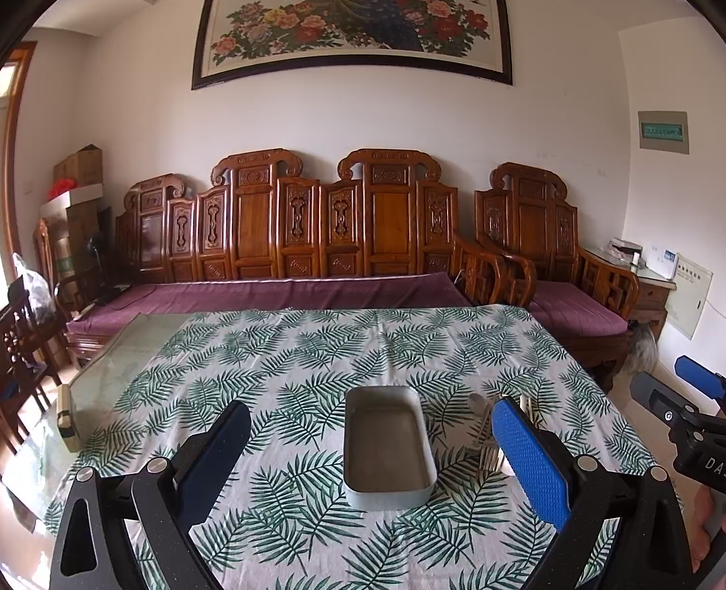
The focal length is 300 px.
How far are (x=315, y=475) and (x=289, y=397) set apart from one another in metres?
0.186

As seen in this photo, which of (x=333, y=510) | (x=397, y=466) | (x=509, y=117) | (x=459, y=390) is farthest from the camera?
(x=509, y=117)

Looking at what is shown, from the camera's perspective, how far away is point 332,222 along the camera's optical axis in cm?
145.9

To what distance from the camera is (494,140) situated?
1.363 meters

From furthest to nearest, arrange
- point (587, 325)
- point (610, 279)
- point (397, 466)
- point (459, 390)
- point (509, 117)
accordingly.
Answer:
point (509, 117) → point (610, 279) → point (587, 325) → point (459, 390) → point (397, 466)

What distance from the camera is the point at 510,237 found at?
145.7cm

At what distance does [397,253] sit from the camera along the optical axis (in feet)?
4.857

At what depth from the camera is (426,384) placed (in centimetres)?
57.3

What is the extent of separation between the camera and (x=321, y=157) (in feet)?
4.660

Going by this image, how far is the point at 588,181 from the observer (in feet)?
4.577

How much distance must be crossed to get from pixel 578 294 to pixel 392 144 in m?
1.234

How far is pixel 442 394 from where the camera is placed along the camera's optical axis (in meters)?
0.540

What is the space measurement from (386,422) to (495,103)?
1.663 meters

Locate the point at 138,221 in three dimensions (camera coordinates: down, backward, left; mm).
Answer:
(-481, -1431, 1386)

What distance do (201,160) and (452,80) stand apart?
1.432 metres

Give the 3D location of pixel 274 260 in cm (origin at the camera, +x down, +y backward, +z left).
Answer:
(-18.1, -148.1, 45.3)

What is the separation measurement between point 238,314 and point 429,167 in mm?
1135

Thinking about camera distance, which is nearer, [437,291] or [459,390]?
[459,390]

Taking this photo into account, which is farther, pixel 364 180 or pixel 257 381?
pixel 364 180

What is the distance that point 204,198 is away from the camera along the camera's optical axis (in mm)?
1428

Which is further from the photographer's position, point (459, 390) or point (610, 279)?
point (610, 279)

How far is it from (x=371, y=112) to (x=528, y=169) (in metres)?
0.900

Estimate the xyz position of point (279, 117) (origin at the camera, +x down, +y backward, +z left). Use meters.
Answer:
(-0.940, -1.336, 0.440)
